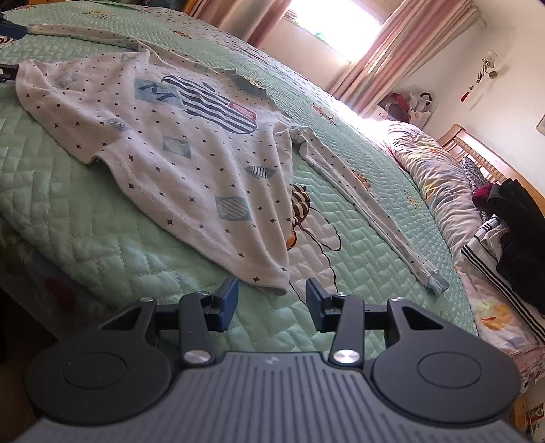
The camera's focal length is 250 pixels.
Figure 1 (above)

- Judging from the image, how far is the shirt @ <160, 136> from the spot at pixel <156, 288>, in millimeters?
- 148 millimetres.
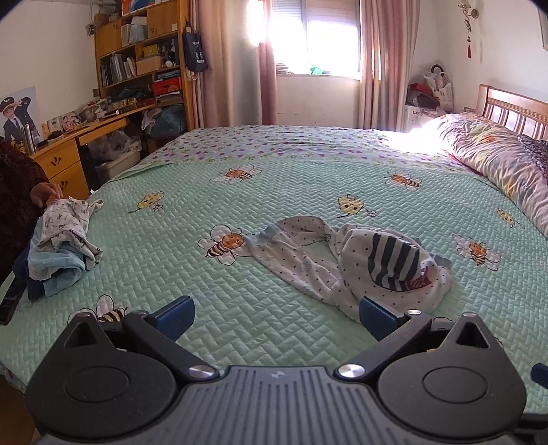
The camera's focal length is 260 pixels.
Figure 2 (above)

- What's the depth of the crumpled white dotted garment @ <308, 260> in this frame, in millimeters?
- 463 millimetres.
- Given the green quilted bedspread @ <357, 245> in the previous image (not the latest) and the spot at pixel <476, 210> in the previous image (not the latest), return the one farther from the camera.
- The spot at pixel <476, 210> in the previous image (not the latest).
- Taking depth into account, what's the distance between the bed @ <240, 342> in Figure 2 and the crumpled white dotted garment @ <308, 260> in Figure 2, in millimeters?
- 198 millimetres.
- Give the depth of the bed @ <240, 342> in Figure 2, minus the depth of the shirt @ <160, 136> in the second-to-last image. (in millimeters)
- 121 millimetres.
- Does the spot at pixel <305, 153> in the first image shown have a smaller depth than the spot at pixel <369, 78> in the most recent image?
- Yes.
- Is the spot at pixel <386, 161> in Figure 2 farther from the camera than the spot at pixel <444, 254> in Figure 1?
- Yes.
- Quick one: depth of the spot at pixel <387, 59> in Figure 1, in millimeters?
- 1940 millimetres.
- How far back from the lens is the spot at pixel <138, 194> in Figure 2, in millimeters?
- 756 millimetres.
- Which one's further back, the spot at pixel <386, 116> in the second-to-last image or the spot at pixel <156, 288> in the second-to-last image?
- The spot at pixel <386, 116> in the second-to-last image.
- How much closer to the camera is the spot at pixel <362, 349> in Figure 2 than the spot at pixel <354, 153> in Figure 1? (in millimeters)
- 309 millimetres.
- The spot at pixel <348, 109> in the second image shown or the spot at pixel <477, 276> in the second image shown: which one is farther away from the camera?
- The spot at pixel <348, 109> in the second image shown.
